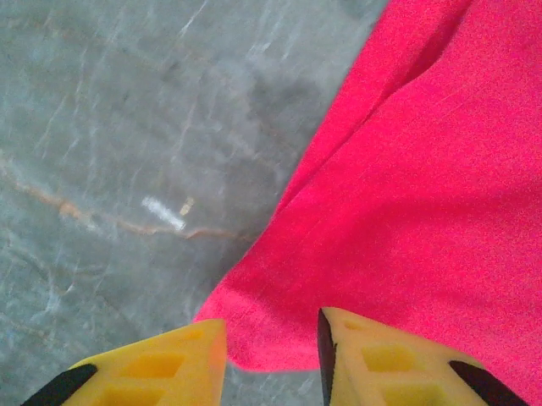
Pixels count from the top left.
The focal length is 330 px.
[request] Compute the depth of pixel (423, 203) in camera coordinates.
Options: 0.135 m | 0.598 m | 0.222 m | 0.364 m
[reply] 0.135 m
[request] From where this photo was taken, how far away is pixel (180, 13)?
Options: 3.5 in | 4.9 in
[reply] 4.9 in
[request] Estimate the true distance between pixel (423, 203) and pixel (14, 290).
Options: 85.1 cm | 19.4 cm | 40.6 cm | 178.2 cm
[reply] 19.4 cm
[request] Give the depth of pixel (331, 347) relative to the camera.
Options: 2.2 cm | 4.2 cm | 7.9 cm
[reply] 7.9 cm
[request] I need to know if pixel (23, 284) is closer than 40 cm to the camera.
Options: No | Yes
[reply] Yes
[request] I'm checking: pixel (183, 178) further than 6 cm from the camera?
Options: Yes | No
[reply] Yes
